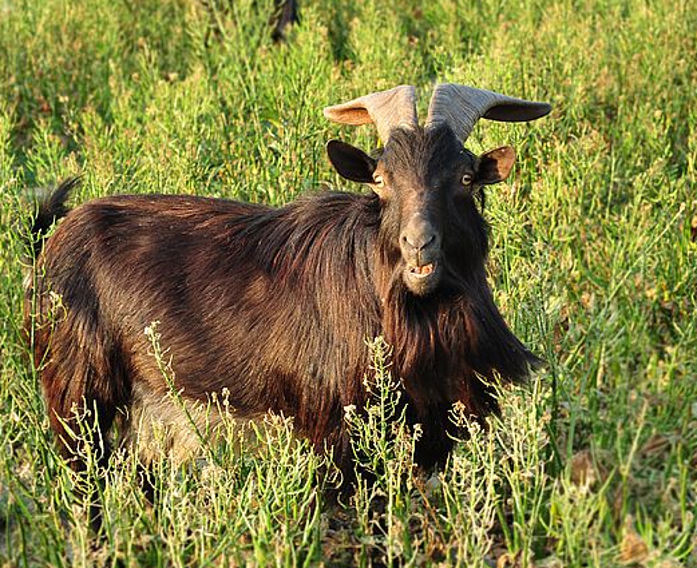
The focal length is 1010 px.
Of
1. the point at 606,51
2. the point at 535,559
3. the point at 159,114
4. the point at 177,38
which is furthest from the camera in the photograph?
the point at 177,38

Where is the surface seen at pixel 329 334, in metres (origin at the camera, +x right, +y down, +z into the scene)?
(-0.06, 0.17, 3.35)

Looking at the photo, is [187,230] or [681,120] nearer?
[187,230]

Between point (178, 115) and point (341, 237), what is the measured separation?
196 cm

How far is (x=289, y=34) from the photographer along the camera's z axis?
760 cm

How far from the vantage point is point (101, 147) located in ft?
16.3

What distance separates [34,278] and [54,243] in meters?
0.33

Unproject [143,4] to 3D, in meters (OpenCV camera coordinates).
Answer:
(-1.86, -2.54, 9.07)

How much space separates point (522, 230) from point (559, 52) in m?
2.51

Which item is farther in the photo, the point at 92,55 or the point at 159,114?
the point at 92,55

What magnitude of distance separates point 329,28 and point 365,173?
5.44 meters

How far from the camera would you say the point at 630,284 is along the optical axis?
13.5 ft

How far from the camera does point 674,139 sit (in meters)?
6.05

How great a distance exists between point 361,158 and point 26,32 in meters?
4.90

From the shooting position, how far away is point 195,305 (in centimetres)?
352

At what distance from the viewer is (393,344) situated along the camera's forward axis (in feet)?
10.7

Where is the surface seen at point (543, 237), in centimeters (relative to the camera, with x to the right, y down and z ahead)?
(80, -19, 416)

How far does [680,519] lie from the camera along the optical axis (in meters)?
3.56

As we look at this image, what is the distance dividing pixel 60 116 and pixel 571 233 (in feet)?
13.0

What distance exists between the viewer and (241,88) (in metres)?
6.24

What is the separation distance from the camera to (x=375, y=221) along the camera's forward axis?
3283 mm

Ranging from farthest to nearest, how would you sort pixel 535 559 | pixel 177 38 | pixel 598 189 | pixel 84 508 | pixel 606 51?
pixel 177 38 → pixel 606 51 → pixel 598 189 → pixel 535 559 → pixel 84 508

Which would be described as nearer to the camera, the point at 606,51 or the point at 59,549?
the point at 59,549
